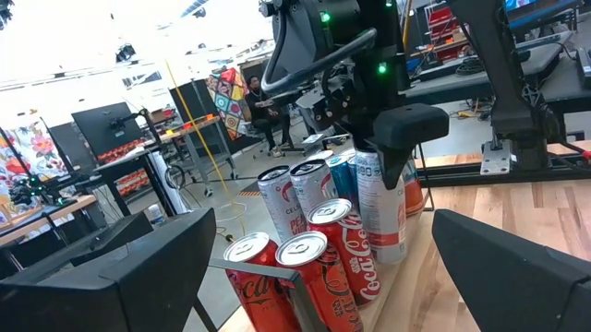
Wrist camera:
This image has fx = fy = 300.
Relative to the camera, pixel (530,195) sits at a depth of 0.53 metres.
As for pixel (66,233) and pixel (207,21), the farther away is pixel (207,21).
The picture puts pixel (332,17) at a depth of 0.25 metres.
For pixel (212,25) versus pixel (554,233), closer to the camera is pixel (554,233).
